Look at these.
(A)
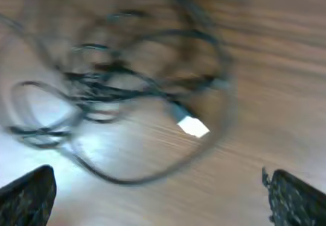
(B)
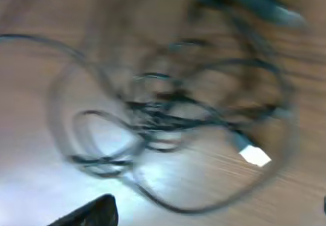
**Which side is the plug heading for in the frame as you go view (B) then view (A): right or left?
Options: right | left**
left

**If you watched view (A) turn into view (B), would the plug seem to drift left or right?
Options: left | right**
right

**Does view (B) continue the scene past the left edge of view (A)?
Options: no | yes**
yes

